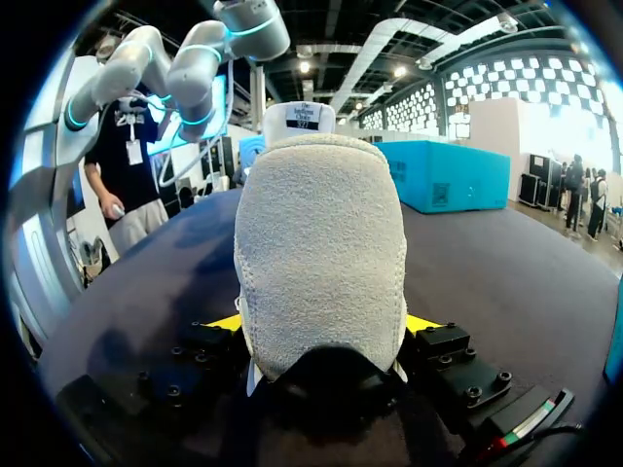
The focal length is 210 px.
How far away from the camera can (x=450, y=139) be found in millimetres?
4684

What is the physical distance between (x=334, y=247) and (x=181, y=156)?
3.841 meters

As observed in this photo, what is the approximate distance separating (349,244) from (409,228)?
0.269 metres

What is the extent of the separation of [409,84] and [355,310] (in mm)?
7959

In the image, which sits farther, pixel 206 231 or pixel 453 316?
pixel 206 231

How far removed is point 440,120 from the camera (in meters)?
4.728

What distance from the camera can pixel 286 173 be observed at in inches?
2.75

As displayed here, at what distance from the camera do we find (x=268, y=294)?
6.9 centimetres

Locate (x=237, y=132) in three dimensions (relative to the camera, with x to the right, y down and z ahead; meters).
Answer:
(-2.165, -2.618, 4.224)

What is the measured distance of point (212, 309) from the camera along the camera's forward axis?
161 mm

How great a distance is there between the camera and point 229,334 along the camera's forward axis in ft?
0.269

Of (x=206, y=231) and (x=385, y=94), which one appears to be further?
(x=385, y=94)

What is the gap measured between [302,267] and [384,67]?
728.7cm

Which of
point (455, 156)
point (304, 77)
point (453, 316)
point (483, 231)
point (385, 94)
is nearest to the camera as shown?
point (453, 316)

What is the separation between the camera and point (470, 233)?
10.61 inches

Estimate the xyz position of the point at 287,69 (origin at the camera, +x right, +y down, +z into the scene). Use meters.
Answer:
(-1.147, -5.203, 4.614)

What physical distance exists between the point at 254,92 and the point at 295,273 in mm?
6231

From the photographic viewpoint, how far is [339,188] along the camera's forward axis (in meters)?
0.070

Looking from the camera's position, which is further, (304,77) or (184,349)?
(304,77)

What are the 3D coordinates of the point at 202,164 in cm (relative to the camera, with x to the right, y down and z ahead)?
(-255.8, -155.7, 354.5)

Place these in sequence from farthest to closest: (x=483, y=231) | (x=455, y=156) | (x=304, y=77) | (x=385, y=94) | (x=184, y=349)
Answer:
1. (x=385, y=94)
2. (x=304, y=77)
3. (x=455, y=156)
4. (x=483, y=231)
5. (x=184, y=349)

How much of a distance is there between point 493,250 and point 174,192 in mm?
3308

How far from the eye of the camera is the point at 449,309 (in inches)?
5.60
